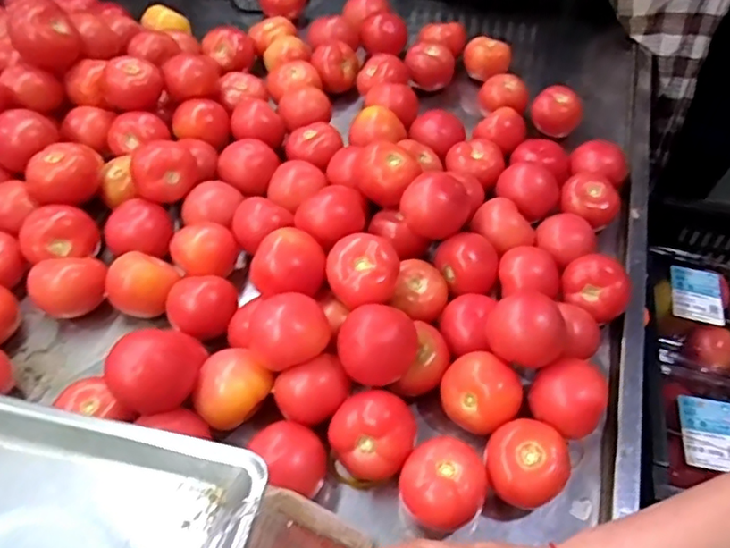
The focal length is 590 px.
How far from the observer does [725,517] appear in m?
0.318

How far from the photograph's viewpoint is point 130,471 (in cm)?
40.7

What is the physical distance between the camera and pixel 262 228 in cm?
61.3

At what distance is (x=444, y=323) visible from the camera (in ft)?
1.802

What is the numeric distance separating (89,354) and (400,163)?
35.1 centimetres

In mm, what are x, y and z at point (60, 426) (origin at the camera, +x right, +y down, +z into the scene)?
(-206, 104, 421)

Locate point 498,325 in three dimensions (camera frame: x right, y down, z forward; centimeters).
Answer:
(11.5, 4.5, 50.4)

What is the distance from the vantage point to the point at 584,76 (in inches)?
37.43

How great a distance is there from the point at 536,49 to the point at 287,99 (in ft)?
1.476

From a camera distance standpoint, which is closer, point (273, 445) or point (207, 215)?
point (273, 445)

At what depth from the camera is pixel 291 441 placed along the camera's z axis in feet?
1.573

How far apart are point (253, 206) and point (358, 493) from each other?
30.0cm

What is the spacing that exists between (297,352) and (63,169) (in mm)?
325

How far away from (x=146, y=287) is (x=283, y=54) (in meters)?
0.396

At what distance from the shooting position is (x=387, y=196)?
0.617 m

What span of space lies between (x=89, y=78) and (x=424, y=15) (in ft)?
1.789

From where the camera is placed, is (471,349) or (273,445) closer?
(273,445)

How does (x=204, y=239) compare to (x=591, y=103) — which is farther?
(x=591, y=103)

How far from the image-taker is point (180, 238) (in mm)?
605

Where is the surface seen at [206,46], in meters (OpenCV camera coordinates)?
(-0.214, -0.311, 0.827)

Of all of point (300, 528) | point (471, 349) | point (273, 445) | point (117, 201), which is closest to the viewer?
point (300, 528)

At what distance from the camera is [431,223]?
58.5 centimetres

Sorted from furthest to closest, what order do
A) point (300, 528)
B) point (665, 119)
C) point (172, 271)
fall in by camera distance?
point (665, 119)
point (172, 271)
point (300, 528)
